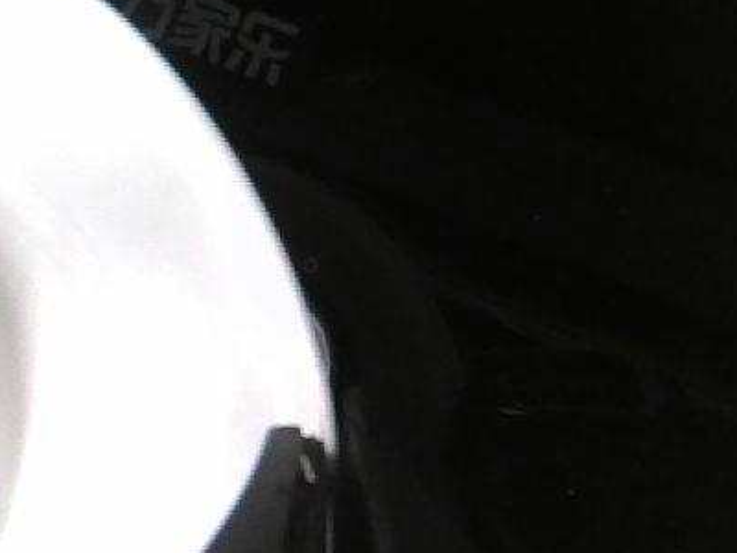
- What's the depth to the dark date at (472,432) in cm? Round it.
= Dark date not visible.
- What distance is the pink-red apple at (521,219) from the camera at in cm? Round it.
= Not in this picture.
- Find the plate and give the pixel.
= (98,303)
